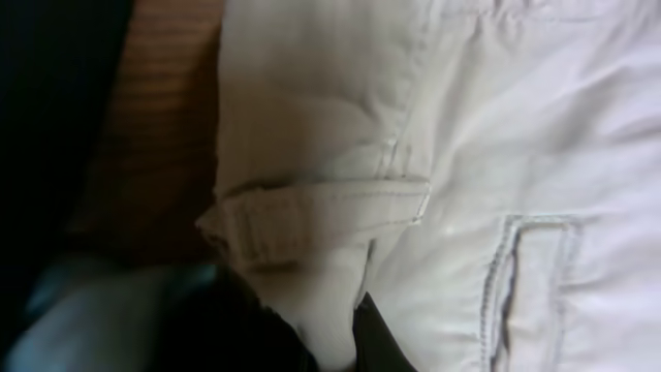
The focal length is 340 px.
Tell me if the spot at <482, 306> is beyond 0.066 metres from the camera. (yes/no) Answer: Yes
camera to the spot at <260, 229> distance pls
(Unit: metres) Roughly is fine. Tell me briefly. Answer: Estimated at 0.10 metres.
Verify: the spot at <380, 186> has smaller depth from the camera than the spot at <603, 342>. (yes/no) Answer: Yes
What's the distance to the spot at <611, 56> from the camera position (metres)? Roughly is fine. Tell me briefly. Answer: About 0.13 metres.
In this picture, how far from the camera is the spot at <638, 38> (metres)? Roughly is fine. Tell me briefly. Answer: Roughly 0.13 metres.
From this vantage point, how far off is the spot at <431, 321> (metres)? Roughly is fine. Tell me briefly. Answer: Close to 0.13 metres.
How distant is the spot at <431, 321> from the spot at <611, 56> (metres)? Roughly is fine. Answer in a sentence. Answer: They're about 0.13 metres apart.
